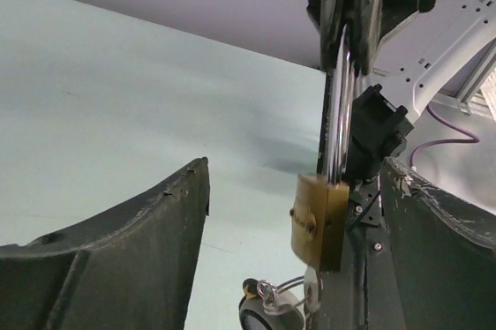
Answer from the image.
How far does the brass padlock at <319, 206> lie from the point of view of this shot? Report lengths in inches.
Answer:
4.6 inches or so.
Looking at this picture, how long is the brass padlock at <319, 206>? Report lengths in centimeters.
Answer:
Somewhere around 2.8 centimeters.
